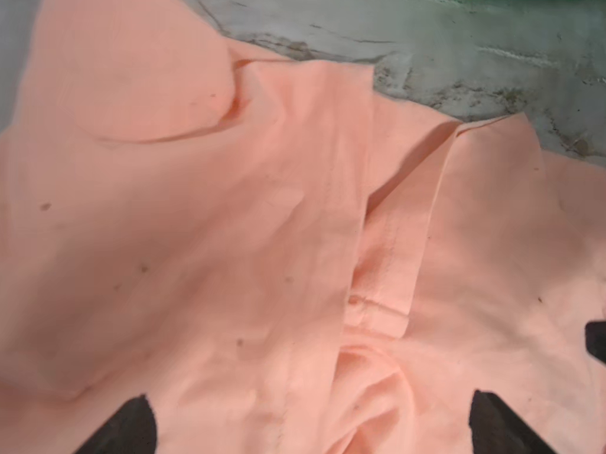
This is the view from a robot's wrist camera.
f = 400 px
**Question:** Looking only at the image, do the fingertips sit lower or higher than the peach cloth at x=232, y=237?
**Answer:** lower

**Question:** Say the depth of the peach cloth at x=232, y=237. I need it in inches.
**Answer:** 8.1 inches

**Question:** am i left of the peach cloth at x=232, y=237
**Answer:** no

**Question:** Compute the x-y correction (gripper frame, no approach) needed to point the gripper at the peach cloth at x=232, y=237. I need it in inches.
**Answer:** left by 1.6 inches and down by 1.0 inches

